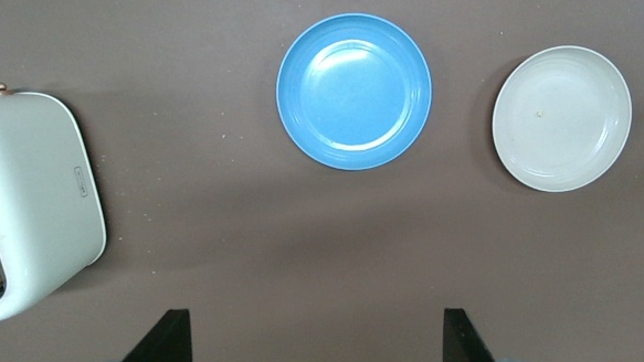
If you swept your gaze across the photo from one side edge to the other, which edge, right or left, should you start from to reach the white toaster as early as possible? left
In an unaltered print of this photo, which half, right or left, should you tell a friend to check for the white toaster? left
